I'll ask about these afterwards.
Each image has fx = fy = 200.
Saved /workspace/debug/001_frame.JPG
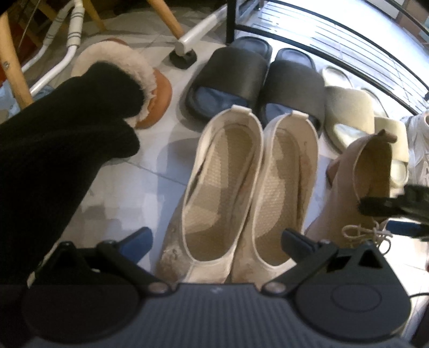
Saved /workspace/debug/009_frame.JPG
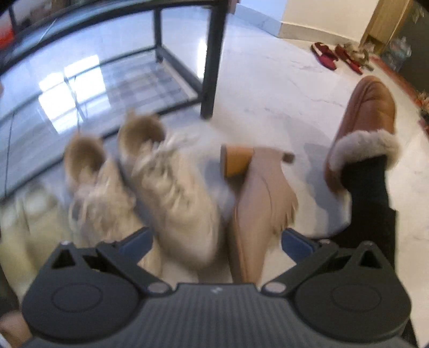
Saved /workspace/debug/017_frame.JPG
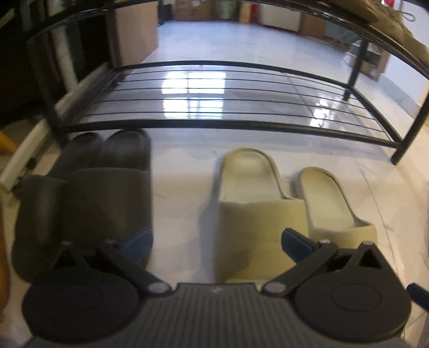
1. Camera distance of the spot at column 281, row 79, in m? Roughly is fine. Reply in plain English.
Relative to the camera, the spot at column 281, row 79 sits at a depth of 0.55 metres.
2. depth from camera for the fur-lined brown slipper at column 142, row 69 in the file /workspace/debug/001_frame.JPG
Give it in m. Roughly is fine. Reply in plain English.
The fur-lined brown slipper at column 142, row 69 in the file /workspace/debug/001_frame.JPG lies at roughly 0.24 metres from the camera.
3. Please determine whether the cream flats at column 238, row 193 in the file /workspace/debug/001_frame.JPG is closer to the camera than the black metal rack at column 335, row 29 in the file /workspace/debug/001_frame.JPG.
yes
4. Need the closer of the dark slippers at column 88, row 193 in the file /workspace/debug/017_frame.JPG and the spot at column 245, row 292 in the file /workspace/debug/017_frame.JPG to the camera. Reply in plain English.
Checking the dark slippers at column 88, row 193 in the file /workspace/debug/017_frame.JPG against the spot at column 245, row 292 in the file /workspace/debug/017_frame.JPG, the one with less depth is the spot at column 245, row 292 in the file /workspace/debug/017_frame.JPG.
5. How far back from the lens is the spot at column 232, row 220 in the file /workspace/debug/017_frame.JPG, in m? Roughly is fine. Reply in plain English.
The z-distance from the camera to the spot at column 232, row 220 in the file /workspace/debug/017_frame.JPG is 0.20 metres.
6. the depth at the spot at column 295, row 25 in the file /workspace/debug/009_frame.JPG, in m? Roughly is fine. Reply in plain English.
The estimated depth of the spot at column 295, row 25 in the file /workspace/debug/009_frame.JPG from the camera is 0.70 metres.
